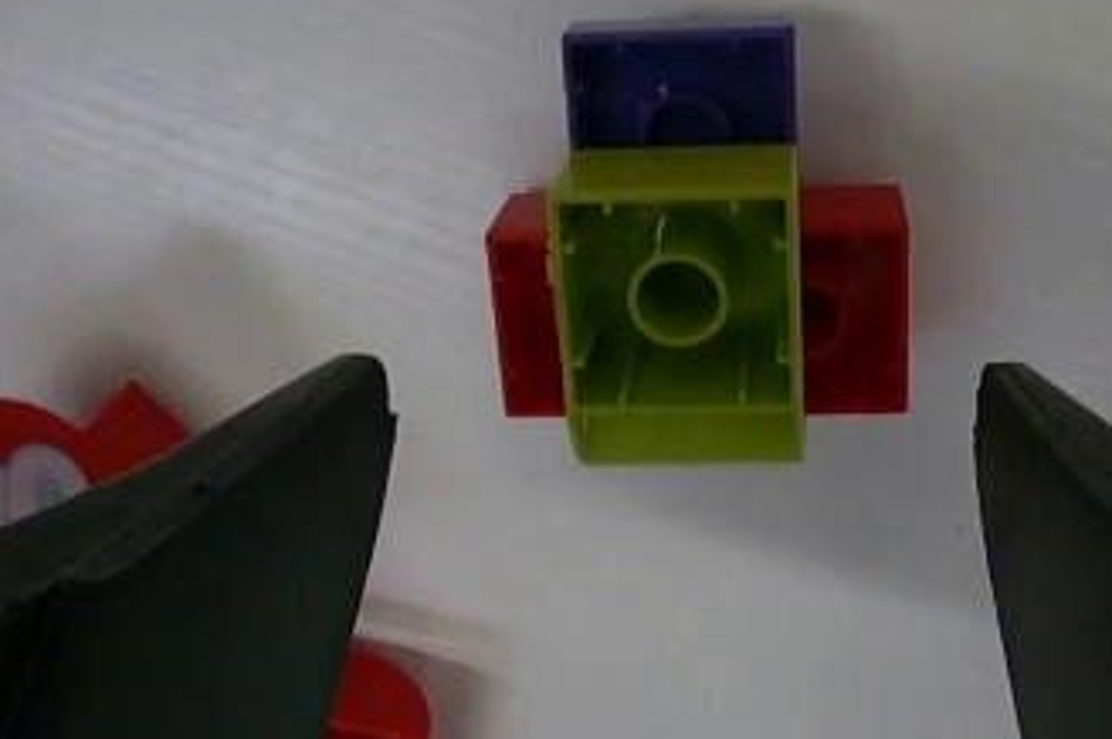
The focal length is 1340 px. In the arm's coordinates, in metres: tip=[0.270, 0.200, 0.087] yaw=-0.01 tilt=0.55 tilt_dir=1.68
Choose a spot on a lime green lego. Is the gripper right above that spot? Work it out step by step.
Lime green lego: at (683, 303)
Going straight down, the gripper lands at: (697, 306)
Gap right in the image ≈ -0.002 m
Gap up in the image ≈ -0.001 m
Image right, in the arm's axes = (cos(yaw), sin(yaw)) = (cos(-0.01), sin(-0.01)) = (1.000, -0.010)
Image up, in the arm's axes = (-sin(yaw), cos(yaw)) = (0.010, 1.000)
Move = gap right × image right + gap up × image up = -0.002 × (1.000, -0.010) + (-0.001) × (0.010, 1.000) = (-0.002, -0.001) m
New position = tip + move = (0.270, 0.200) + (-0.002, -0.001) = (0.268, 0.199) m
Length of the move = √((-0.002)² + (-0.001)²) = 0.002 m
Lined up (within 0.02 m)? 0.002 < 0.02, so yes
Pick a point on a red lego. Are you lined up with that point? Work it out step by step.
Red lego: at (866, 303)
Going straight down, the gripper lands at: (697, 306)
Gap right in the image ≈ 0.022 m
Gap up in the image ≈ -0.012 m
Image right, in the arm's axes = (cos(yaw), sin(yaw)) = (cos(-0.01), sin(-0.01)) = (1.000, -0.010)
Image up, in the arm's axes = (-sin(yaw), cos(yaw)) = (0.010, 1.000)
Move = gap right × image right + gap up × image up = 0.022 × (1.000, -0.010) + (-0.012) × (0.010, 1.000) = (0.022, -0.012) m
New position = tip + move = (0.270, 0.200) + (0.022, -0.012) = (0.292, 0.188) m
Length of the move = √(0.022² + (-0.012)²) = 0.025 m
Lined up (within 0.02 m)? 0.025 ≥ 0.02, so no
